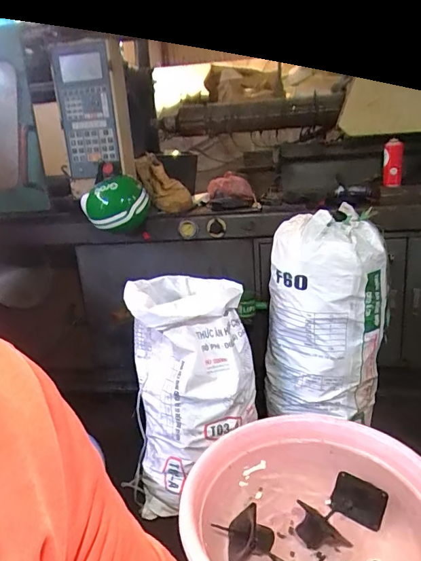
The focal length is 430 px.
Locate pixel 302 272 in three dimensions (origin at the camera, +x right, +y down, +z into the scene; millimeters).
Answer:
(296, -27, 1370)

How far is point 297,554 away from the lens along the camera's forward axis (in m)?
0.70

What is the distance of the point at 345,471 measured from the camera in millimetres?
811

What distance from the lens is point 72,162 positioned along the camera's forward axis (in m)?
1.83

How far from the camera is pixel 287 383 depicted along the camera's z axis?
1.47 meters

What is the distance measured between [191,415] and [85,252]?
979mm

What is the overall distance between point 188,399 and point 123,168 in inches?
40.33

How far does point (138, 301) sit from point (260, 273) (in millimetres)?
650

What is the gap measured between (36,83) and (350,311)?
5.128ft

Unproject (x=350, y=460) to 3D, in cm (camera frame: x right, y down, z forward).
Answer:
(27.1, 35.0, 82.8)

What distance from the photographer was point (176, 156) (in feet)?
8.18

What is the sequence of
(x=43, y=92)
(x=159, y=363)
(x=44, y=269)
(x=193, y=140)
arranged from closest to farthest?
1. (x=159, y=363)
2. (x=43, y=92)
3. (x=44, y=269)
4. (x=193, y=140)

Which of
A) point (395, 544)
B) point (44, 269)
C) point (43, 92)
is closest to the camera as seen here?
point (395, 544)

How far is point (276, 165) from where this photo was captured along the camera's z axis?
2.32m

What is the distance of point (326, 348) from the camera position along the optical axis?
137.1 cm

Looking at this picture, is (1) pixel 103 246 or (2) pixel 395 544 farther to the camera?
(1) pixel 103 246

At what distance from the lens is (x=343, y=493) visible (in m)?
0.78

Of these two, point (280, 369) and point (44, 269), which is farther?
point (44, 269)

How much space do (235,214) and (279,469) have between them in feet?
3.81

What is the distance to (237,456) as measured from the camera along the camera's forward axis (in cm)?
84.6

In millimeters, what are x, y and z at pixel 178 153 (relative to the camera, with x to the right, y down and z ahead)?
(-188, -738, 2483)

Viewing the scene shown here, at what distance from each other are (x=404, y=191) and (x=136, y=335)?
1.24 m

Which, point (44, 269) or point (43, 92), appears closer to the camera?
point (43, 92)
